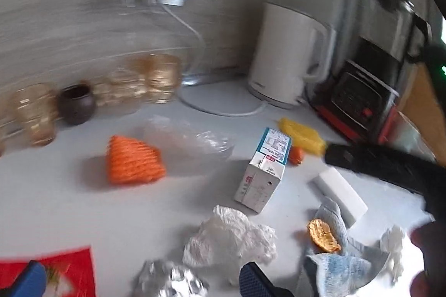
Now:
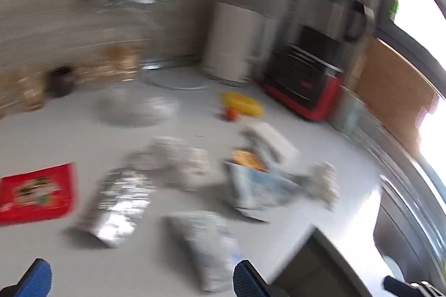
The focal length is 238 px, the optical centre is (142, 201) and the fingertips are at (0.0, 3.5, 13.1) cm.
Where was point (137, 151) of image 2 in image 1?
[183, 223]
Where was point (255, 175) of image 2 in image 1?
[333, 264]
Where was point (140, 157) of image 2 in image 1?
[188, 242]
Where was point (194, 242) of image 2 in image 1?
out of view
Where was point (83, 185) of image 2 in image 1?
[109, 286]
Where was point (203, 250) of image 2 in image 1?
out of view
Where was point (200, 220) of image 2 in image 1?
out of view
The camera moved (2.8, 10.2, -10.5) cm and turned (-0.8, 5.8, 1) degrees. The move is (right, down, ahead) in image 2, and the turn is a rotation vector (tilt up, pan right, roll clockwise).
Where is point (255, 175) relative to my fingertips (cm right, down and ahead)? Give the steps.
In image 1: (333, 264)
Lens distortion: too large to triangulate
Depth by eye ≈ 32.0 cm
Right of the camera ≈ 16.6 cm
Down from the camera ≈ -3.8 cm
From the fingertips = (right, down, depth) − fingertips = (16.6, -3.8, 32.0) − (0.0, 3.5, 13.1) = (16.6, -7.3, 18.9) cm
Would closing now pinch that exact spot? no
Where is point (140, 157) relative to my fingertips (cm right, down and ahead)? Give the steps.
In image 1: (188, 242)
Lens distortion: small
Corrected for the turn = (188, 242) rotated by (0.8, -5.8, -1) degrees = (164, 237)
Disparity in y = 237 − 157 = 80 px
Pixels from centre = 237 − 201 = 36 px
Depth = (focal length × move down − pixels from centre × move ahead) ÷ disparity = (238 × 10.2 − 36 × (-10.5)) ÷ 80 = (2427.6 − (-378)) ÷ 80 = 2805.6 ÷ 80 = 35.1 cm
Right of the camera = (x − centre x) × depth ÷ focal length = (140 − 142) × 35.1 ÷ 238 = -0.3 cm
Down from the camera = (y − centre y) × depth ÷ focal length = (157 − 201) × 35.1 ÷ 238 = -6.5 cm
From the fingertips = (right, down, depth) − fingertips = (-0.3, -6.5, 35.1) − (0.0, 3.5, 13.1) = (-0.3, -10.0, 22.0) cm
Would closing now pinch that exact spot? no
